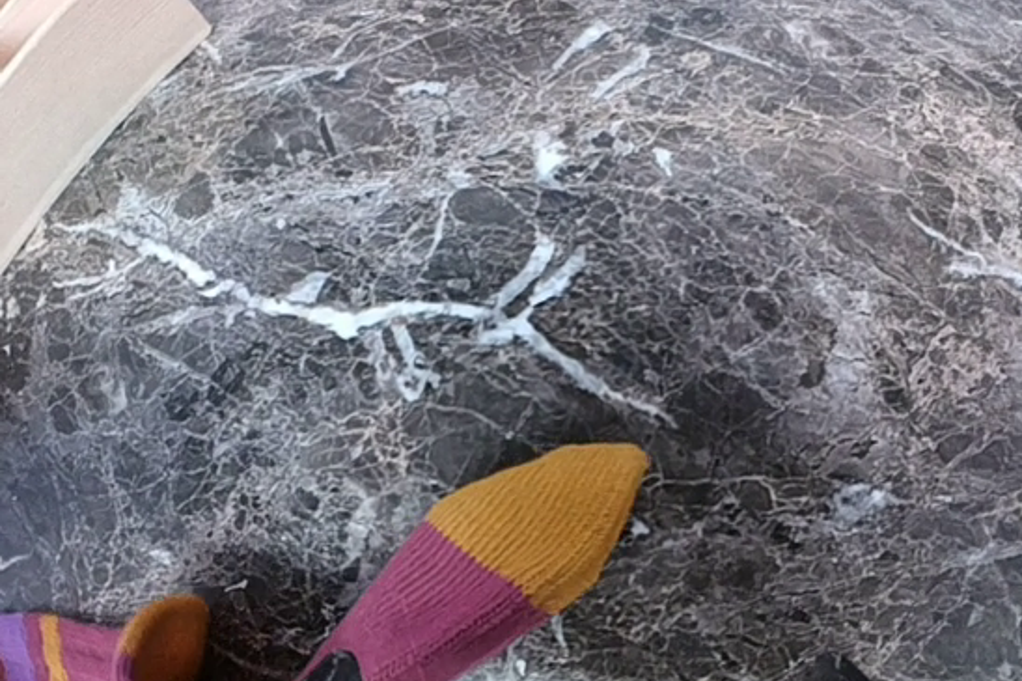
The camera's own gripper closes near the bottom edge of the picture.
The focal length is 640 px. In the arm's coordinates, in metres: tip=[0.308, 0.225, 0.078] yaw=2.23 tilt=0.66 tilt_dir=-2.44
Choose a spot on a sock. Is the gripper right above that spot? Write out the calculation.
Sock: pixel (515, 543)
Spot straight below the gripper: (597, 588)
Offset right in the image: about -0.018 m
Offset up in the image: about 0.010 m
Image right, in the arm's axes = (cos(yaw), sin(yaw)) = (cos(2.23), sin(2.23)) = (-0.612, 0.790)
Image up, in the arm's axes = (-sin(yaw), cos(yaw)) = (-0.790, -0.612)
Move = offset right * image right + offset up * image up = -0.018 * (-0.612, 0.790) + 0.010 * (-0.790, -0.612) = (0.003, -0.020) m
Target = tip + move = (0.308, 0.225) + (0.003, -0.020) = (0.311, 0.205) m
Distance to move = sqrt(0.003^2 + (-0.020)^2) = 0.02022 m
Lined up (within 0.02 m)? 0.02022 >= 0.02, so no
